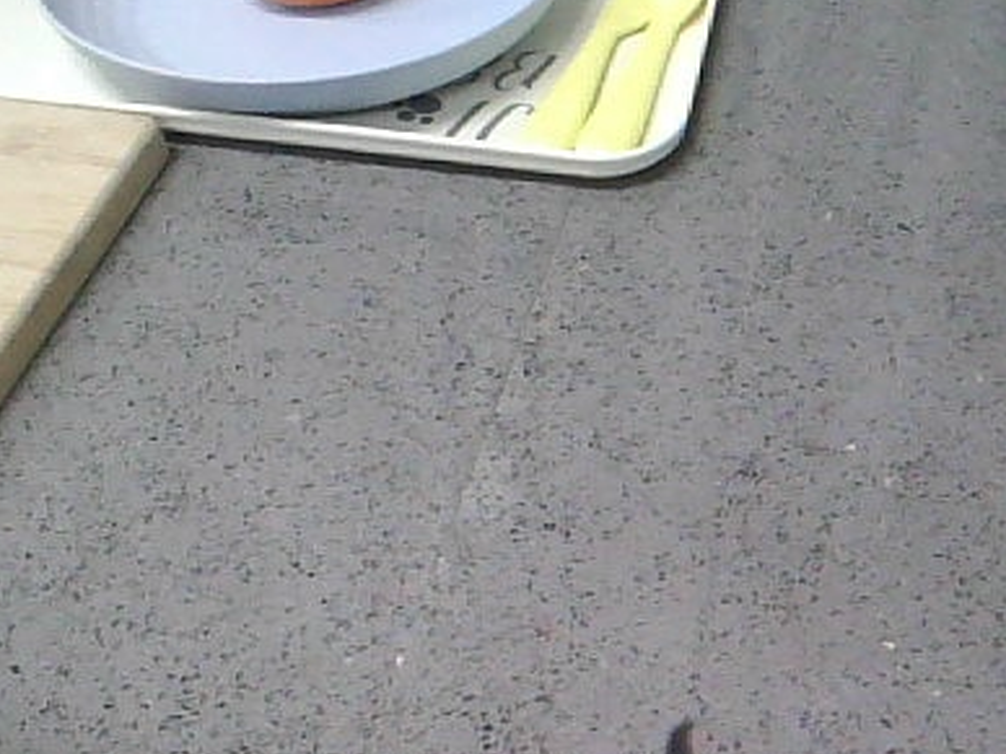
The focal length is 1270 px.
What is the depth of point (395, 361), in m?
0.419
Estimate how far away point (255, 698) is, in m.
0.342
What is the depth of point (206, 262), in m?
0.453
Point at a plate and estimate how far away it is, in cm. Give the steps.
Pixel: (162, 14)
Endpoints: (58, 28), (530, 28)
Size in the image = 530 − 58 = 472 px
Real size ≈ 18.7 cm
Distance = focal length × real size / size in the image = 1270 × 18.7 / 472 = 50.3 cm
